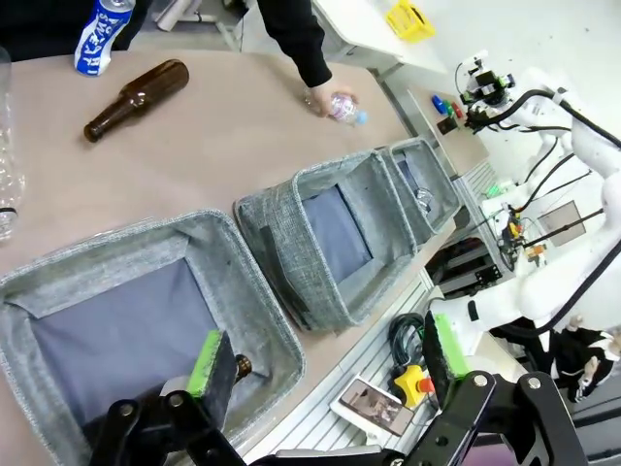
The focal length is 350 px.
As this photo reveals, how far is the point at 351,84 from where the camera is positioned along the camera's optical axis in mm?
937

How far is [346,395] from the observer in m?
0.662

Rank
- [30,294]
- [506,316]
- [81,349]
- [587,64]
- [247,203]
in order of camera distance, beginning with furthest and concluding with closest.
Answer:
[587,64], [506,316], [247,203], [81,349], [30,294]

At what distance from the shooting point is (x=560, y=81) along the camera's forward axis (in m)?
2.399

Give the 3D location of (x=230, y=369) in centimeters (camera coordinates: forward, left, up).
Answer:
(12.8, 3.2, -5.1)

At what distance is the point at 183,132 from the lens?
484mm

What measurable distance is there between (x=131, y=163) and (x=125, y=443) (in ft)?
1.348

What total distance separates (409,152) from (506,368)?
2.697ft

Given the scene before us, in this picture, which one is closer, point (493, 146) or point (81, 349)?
point (81, 349)

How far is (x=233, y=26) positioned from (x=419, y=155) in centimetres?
195.4

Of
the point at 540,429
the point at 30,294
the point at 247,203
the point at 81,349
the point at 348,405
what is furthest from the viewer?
the point at 348,405

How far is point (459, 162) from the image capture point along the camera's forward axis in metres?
1.864

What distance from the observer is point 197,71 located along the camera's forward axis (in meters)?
0.546

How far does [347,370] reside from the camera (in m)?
0.710

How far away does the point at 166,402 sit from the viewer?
0.094 metres

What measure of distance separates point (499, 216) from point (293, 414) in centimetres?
175.8

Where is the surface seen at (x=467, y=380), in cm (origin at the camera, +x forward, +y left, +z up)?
(9.3, -4.6, -4.3)

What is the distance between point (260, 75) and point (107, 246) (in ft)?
1.653

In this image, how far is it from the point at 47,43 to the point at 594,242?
114.0cm

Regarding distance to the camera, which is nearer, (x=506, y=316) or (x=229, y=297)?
(x=229, y=297)

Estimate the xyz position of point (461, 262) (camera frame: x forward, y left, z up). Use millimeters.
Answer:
(2276, -1025, -169)

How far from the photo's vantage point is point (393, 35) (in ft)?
5.485

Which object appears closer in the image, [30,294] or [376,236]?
[30,294]
